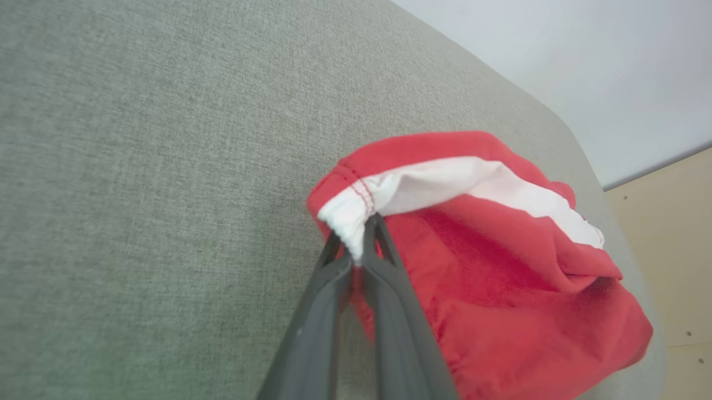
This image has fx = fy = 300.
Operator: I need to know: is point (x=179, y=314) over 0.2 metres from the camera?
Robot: No
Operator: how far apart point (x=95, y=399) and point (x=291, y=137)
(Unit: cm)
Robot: Around 13.3 centimetres.
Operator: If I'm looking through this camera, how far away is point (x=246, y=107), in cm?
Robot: Point (x=246, y=107) sits about 15.7 centimetres away.
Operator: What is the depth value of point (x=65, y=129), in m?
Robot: Roughly 0.108 metres.
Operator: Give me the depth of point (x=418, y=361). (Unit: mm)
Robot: About 58 millimetres from the camera.
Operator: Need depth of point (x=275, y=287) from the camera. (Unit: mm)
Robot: It's about 129 millimetres away.
